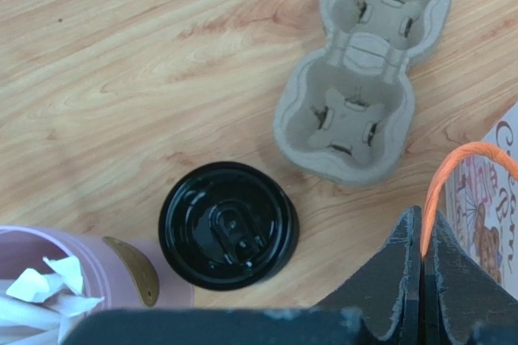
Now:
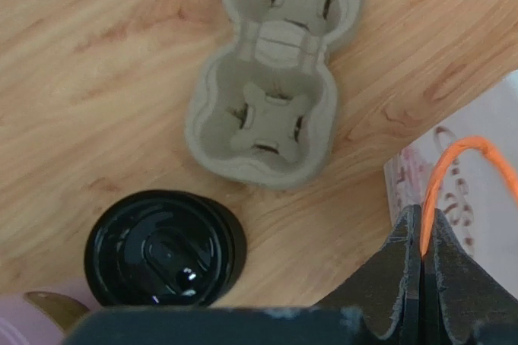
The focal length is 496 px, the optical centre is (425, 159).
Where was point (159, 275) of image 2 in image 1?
[220, 243]
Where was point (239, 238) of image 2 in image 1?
[296, 225]
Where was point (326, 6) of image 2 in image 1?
[408, 26]
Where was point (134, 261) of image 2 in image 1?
[200, 226]
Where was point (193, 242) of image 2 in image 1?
[257, 218]
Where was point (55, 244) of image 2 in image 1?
[127, 205]
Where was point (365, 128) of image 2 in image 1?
[425, 144]
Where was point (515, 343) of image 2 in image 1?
on the gripper
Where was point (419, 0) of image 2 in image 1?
[491, 34]
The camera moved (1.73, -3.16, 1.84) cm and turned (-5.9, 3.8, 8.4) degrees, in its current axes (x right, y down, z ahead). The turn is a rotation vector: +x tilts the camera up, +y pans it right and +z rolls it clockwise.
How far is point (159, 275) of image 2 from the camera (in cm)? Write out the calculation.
Match in image 1: (220, 243)
Lens distortion: small
Corrected for the turn = (220, 243) rotated by (5.9, -3.8, -8.4) degrees = (195, 225)
Shift in y = 225 - 275 = -50 px
Pixels from centre = 225 - 159 = 66 px
Depth = (focal length * move down - pixels from centre * move ahead) / shift = (496 * (-3.16) - 66 * 1.84) / (-50) = (-1567.36 - 121.44) / (-50) = -1688.8 / (-50) = 33.8 cm
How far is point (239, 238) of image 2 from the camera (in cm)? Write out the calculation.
Match in image 1: (296, 225)
Lens distortion: small
Corrected for the turn = (296, 225) rotated by (5.9, -3.8, -8.4) degrees = (269, 195)
Shift in y = 195 - 238 = -43 px
Pixels from centre = 195 - 159 = 36 px
Depth = (focal length * move down - pixels from centre * move ahead) / shift = (496 * (-3.16) - 36 * 1.84) / (-43) = (-1567.36 - 66.24) / (-43) = -1633.6 / (-43) = 38.0 cm
